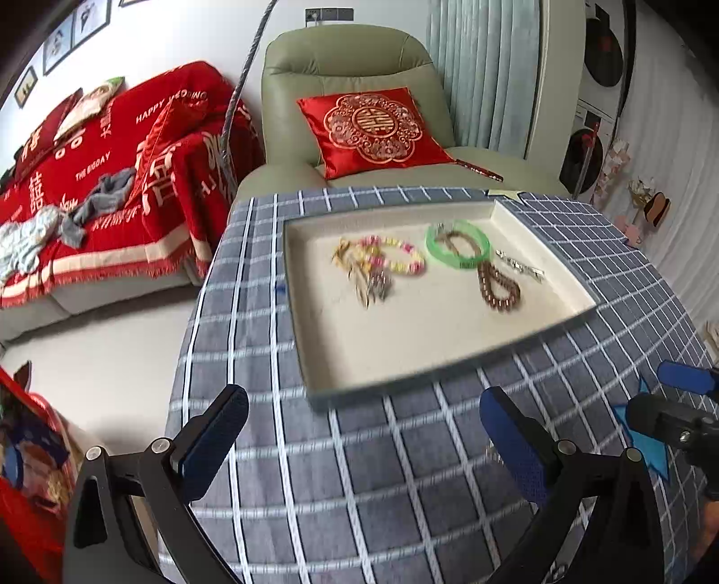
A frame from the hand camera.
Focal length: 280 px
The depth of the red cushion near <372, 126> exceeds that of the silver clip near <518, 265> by 44 cm.
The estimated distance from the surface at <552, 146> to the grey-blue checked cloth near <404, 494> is 134 cm.
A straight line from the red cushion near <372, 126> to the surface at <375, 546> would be 92 cm long.
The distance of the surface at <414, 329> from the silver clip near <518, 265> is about 16 cm.
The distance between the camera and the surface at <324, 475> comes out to 15 cm.
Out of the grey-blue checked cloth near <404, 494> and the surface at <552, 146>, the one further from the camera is the surface at <552, 146>.
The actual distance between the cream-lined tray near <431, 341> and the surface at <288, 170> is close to 62 cm.
